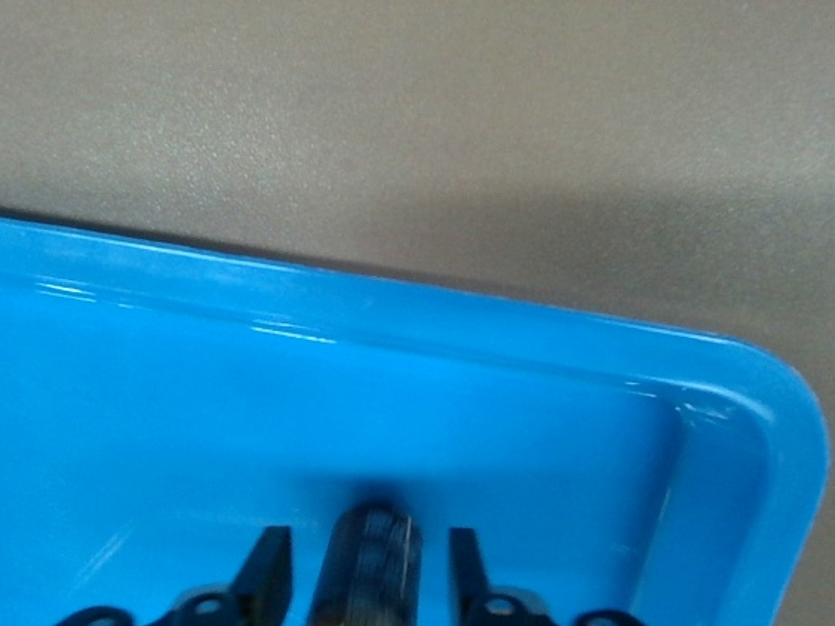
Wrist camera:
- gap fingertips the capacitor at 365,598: 0.7 inches.
